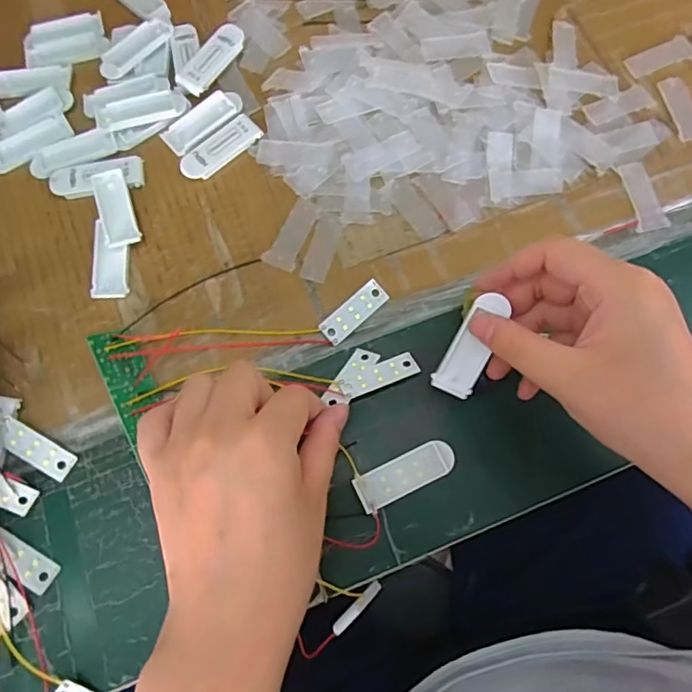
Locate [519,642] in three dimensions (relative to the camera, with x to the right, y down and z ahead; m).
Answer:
(0.116, 0.198, 0.361)

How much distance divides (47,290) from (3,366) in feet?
0.17

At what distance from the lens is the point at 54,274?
1.099ft

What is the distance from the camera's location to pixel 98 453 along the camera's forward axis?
30.9 centimetres

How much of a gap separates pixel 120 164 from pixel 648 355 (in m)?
0.32

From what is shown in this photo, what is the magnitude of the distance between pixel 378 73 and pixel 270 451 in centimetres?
26.6

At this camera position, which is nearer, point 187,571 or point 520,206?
point 187,571

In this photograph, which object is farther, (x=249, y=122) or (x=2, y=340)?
(x=249, y=122)

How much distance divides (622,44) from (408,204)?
0.658 ft

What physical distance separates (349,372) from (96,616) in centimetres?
18.6

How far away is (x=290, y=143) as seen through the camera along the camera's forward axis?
0.35 meters

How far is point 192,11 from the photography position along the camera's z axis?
403 millimetres

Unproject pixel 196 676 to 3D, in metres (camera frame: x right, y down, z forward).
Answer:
(-0.056, 0.122, 0.200)

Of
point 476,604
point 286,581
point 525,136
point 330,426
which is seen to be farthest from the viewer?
point 476,604

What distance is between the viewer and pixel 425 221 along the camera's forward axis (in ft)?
1.15

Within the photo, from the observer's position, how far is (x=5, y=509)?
293mm

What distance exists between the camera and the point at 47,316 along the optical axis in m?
0.33

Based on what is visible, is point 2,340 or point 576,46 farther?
point 576,46

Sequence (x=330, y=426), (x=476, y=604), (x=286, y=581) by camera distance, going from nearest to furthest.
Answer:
(x=286, y=581)
(x=330, y=426)
(x=476, y=604)

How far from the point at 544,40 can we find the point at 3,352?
1.361 feet

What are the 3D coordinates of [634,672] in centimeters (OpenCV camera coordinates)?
(17.3, 19.6, 32.4)

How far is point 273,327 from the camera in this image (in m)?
0.33

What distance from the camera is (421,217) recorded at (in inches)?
13.77
